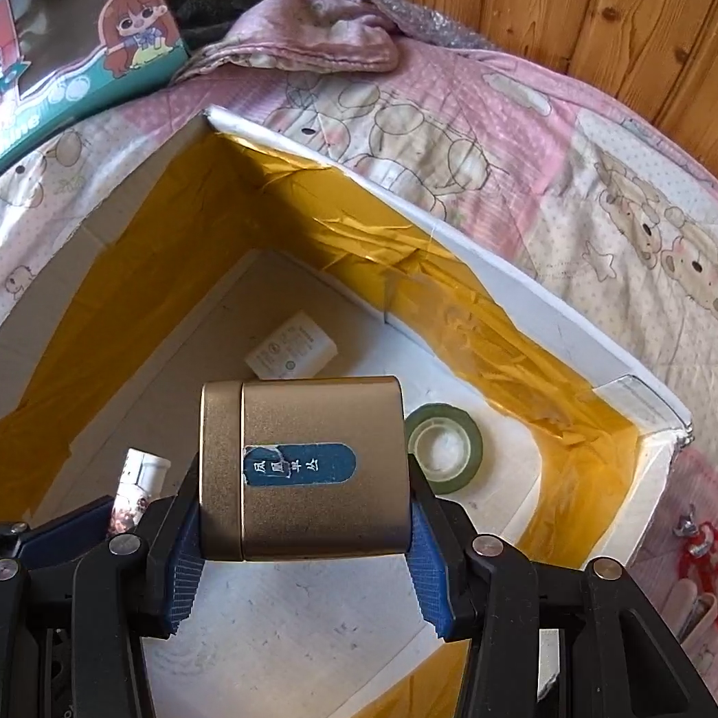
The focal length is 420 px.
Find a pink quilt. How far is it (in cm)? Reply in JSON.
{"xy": [651, 229], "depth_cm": 23.9}
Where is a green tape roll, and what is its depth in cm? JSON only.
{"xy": [446, 449], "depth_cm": 22.0}
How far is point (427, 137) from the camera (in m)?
0.284
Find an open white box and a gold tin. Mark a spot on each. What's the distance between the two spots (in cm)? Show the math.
Open white box: at (549, 309), depth ≈ 11.9 cm
Gold tin: at (307, 466), depth ≈ 9.9 cm
Gap in the image plane ≈ 8.8 cm
Depth gap = 11.9 − 9.9 = 2.0 cm
Distance = √(gap in the image plane² + depth gap²) = √(8.8² + 2.0²) = 9.0 cm
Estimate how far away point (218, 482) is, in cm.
9.9
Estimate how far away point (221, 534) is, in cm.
9.5
